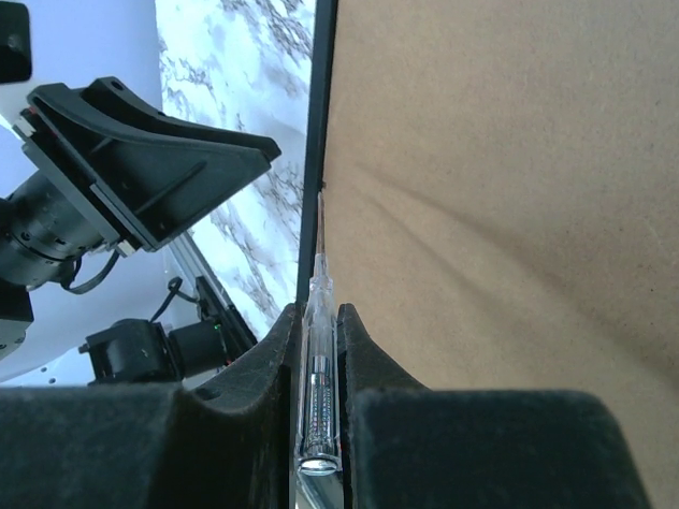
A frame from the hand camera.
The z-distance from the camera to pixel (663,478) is five inches.
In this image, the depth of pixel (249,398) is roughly three inches.
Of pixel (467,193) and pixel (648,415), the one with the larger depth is pixel (467,193).
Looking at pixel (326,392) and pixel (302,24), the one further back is pixel (302,24).
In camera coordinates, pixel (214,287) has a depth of twenty-two inches.
